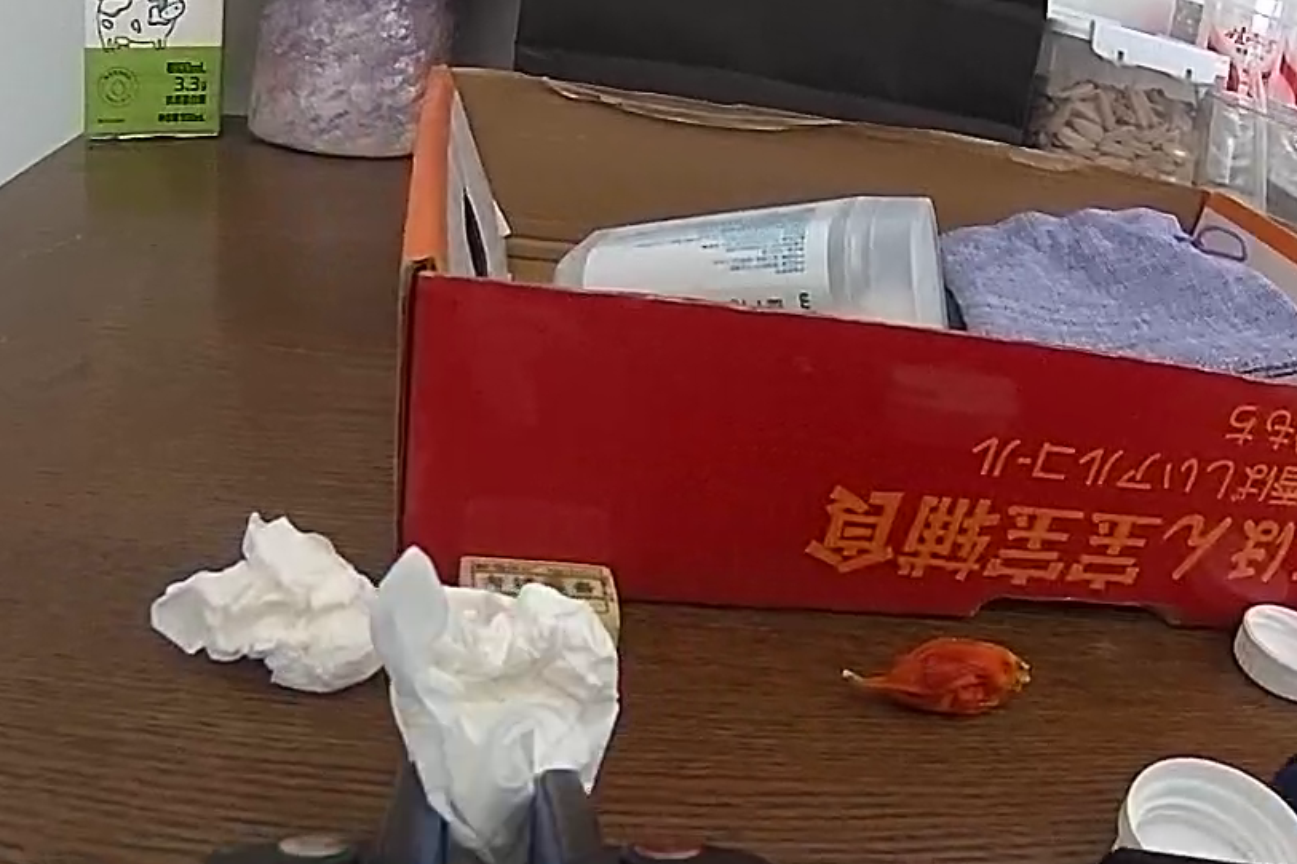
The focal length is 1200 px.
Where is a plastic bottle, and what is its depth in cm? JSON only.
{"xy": [861, 256], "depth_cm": 24.1}
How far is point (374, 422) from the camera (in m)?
0.323
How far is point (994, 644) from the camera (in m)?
0.254
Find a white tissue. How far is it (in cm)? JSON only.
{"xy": [293, 610], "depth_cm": 21.8}
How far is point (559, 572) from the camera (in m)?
0.245
